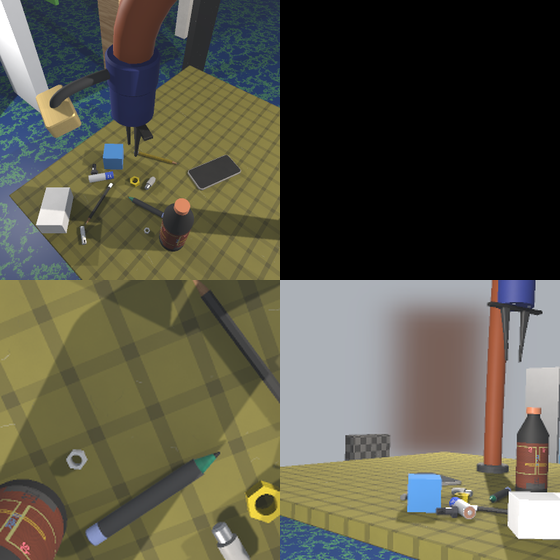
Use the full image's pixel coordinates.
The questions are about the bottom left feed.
Find the depth of the marker at [149, 499]. Reply in plain English.
Approximately 39.7 cm.
Find the depth of the pencil at [247, 350]. Reply in plain English.
Approximately 37.8 cm.
Find the depth of the plug at [232, 548]. Reply in plain English.
Approximately 40.0 cm.
Find the depth of the point at [279, 474]. Reply in plain English.
Approximately 40.4 cm.
